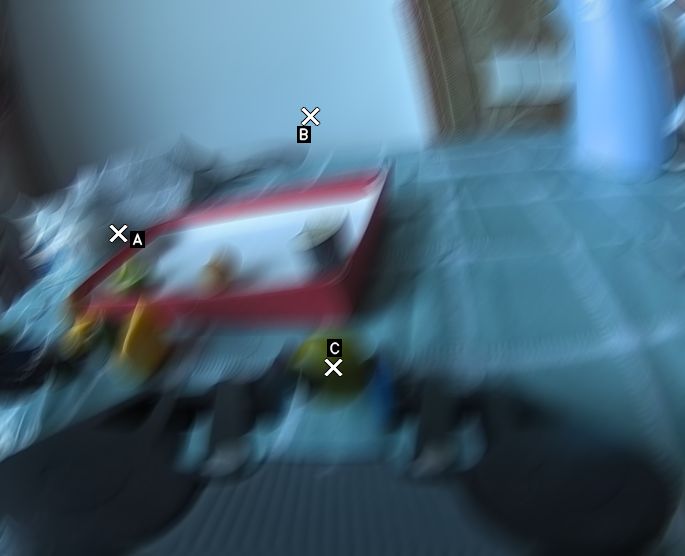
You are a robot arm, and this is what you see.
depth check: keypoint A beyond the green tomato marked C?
Yes.
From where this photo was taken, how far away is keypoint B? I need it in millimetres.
721
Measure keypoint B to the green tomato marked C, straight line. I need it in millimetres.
712
